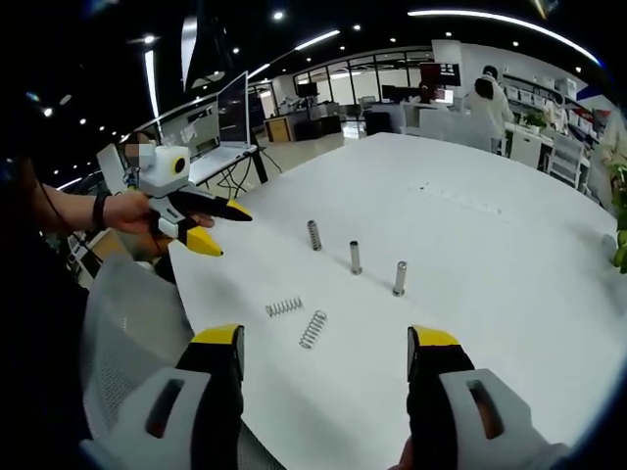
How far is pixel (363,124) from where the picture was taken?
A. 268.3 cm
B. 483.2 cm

B

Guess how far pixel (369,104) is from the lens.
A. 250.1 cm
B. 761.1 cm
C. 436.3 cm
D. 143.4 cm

C

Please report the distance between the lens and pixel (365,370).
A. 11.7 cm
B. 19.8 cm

B

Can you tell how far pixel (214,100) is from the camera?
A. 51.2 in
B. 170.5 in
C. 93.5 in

B

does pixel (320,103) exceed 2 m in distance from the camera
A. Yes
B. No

A

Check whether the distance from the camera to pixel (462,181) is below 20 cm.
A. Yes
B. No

B

